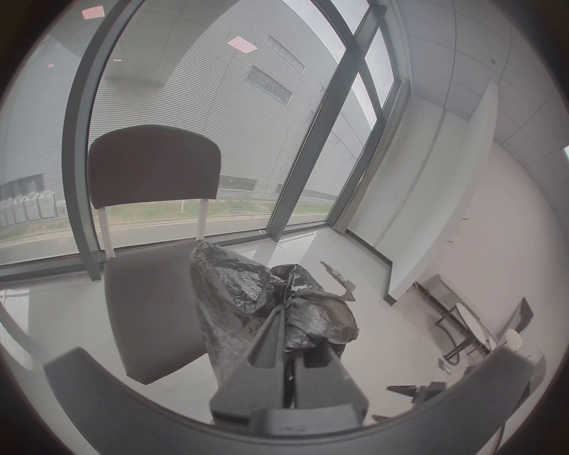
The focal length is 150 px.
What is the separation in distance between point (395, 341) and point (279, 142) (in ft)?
6.398

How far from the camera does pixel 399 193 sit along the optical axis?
2.162 metres

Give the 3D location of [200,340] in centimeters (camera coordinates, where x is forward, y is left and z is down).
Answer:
(27.0, 18.8, 25.3)

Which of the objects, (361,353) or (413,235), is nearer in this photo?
(361,353)

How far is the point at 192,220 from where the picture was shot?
0.976 m

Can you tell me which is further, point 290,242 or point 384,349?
point 290,242

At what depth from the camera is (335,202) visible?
2591 millimetres

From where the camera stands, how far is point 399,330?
42.57 inches

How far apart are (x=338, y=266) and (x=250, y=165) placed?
141.8 cm

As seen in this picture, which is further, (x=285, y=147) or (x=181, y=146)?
(x=285, y=147)

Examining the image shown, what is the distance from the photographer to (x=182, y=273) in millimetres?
395

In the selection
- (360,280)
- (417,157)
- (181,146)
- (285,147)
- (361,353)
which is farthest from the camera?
(417,157)

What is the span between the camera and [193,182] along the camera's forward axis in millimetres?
419

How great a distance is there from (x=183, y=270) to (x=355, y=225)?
286.6 cm

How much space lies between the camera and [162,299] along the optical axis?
0.302 m

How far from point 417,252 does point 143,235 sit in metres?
2.506

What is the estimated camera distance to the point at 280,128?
1023mm

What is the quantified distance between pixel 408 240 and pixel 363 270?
1159mm

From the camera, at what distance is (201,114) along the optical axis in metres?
0.637

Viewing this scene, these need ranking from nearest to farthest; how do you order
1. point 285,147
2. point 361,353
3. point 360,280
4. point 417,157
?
point 361,353, point 285,147, point 360,280, point 417,157

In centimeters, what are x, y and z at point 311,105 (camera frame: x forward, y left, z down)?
(106.2, -23.6, -103.1)

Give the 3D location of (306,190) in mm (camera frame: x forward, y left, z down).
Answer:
(1728, -265, -430)

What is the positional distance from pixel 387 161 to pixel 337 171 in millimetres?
1108
